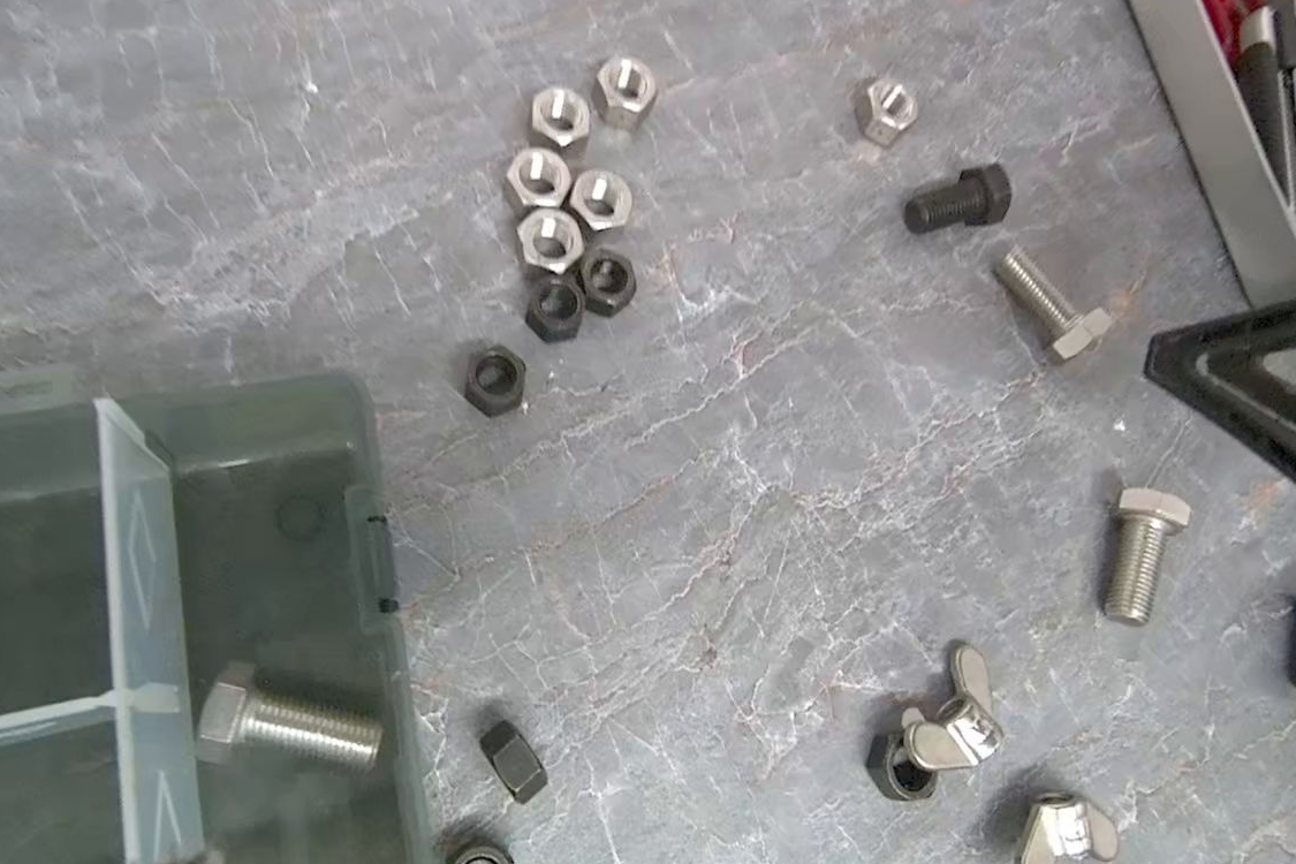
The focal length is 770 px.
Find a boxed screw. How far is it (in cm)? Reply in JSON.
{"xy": [287, 729], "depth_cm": 22.5}
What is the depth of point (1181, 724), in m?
0.309
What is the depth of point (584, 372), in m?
0.295
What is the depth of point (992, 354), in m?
0.337
